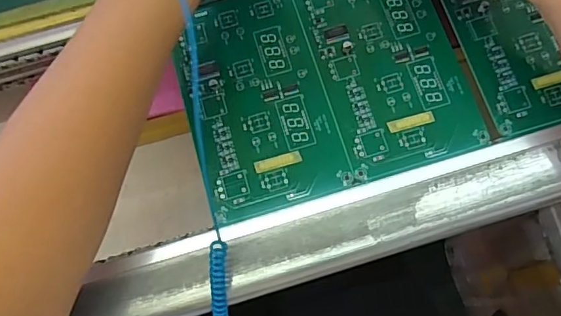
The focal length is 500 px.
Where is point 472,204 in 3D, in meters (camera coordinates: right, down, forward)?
(0.128, 0.030, 0.334)

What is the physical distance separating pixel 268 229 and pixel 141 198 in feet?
0.56

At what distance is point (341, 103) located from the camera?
36.6 centimetres

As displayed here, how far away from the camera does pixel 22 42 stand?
0.39 metres

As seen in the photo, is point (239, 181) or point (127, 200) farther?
point (127, 200)

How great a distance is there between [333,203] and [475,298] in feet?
2.38

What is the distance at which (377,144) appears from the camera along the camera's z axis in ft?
1.17

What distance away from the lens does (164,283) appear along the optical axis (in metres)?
0.33

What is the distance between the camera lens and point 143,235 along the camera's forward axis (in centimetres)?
44.7

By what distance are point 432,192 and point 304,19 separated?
0.16 metres

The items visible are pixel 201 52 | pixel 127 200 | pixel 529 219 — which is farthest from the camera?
pixel 529 219

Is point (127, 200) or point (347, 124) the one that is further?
point (127, 200)

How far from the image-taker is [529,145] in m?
0.34

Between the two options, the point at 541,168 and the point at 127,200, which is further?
the point at 127,200

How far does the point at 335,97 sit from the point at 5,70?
10.23 inches

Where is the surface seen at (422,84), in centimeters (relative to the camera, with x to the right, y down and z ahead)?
(10.6, -5.5, 36.9)

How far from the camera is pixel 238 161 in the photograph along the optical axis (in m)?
0.36

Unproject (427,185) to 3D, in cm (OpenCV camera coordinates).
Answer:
(9.9, 1.8, 33.7)

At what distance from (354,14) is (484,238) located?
22.25 inches

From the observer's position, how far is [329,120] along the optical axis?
363mm

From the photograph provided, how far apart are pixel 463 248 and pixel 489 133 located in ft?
2.14

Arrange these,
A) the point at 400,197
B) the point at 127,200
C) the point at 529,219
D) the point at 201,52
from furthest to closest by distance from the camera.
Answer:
1. the point at 529,219
2. the point at 127,200
3. the point at 201,52
4. the point at 400,197

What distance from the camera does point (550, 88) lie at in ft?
1.20
